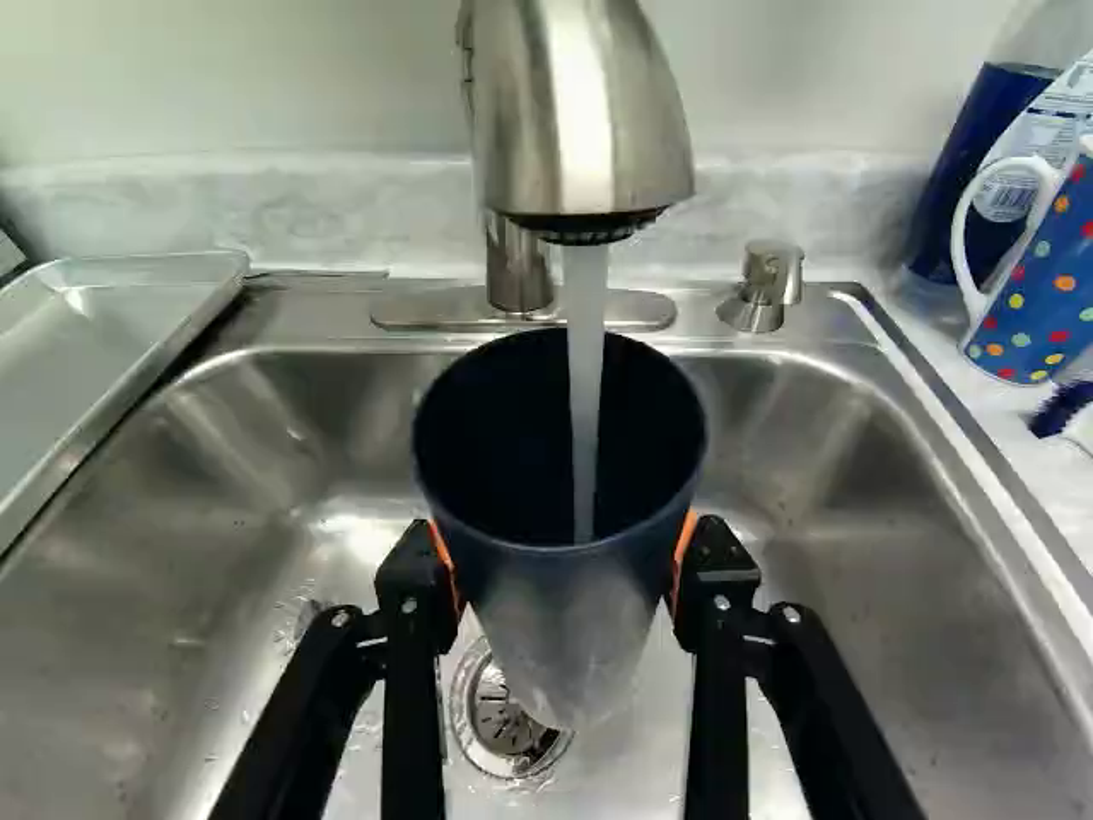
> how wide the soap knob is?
I'd put it at 4.9 centimeters.
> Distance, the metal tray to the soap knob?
Estimated: 50.8 centimeters.
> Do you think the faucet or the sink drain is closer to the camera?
That would be the faucet.
